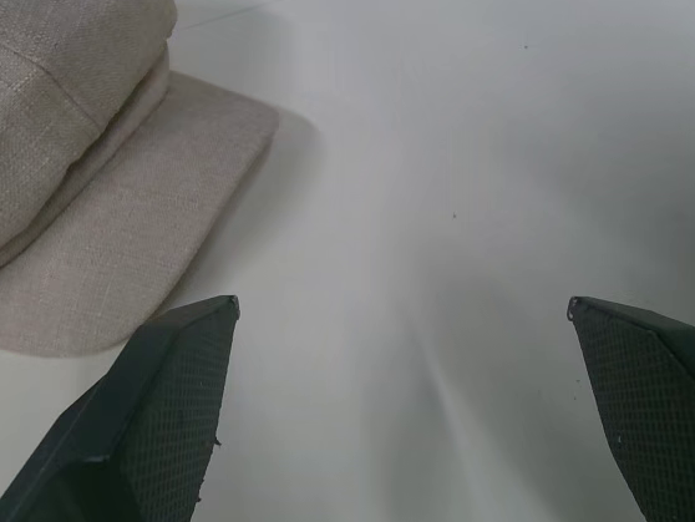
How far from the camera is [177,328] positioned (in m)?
0.075

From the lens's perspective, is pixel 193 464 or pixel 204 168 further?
pixel 204 168

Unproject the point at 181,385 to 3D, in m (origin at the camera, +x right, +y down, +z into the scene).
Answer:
(-0.024, 0.018, 0.072)

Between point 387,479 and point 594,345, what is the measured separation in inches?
2.84

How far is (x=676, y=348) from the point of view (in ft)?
0.224

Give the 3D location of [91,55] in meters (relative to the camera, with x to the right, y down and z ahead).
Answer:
(-0.076, -0.061, 0.147)

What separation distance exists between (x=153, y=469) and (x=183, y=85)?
17.8 cm

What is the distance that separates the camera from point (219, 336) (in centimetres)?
9.1

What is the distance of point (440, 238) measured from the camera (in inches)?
7.05

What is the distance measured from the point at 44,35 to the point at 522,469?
176mm

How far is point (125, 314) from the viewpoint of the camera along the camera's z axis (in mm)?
147

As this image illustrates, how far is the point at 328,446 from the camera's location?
141mm

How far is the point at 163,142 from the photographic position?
0.590 feet

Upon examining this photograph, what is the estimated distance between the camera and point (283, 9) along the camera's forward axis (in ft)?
0.857

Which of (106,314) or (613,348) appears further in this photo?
(106,314)

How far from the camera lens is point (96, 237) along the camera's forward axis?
0.516 feet

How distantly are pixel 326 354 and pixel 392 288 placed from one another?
32mm

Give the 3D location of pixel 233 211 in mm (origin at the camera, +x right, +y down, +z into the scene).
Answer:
(-42, -19, 185)

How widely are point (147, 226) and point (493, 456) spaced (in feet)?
0.419

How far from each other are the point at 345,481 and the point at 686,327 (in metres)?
0.097

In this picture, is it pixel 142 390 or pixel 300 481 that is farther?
pixel 300 481
